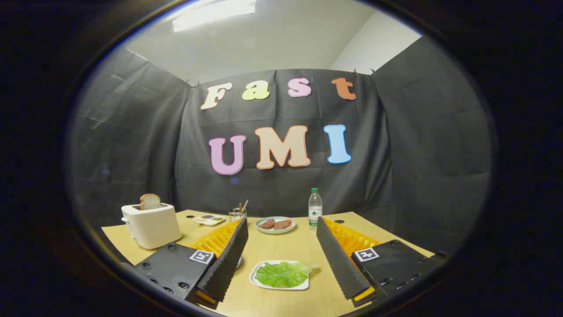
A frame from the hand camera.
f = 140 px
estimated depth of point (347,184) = 90.9cm
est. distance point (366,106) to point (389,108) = 21.1cm
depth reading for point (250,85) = 104.5cm
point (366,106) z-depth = 96.3cm
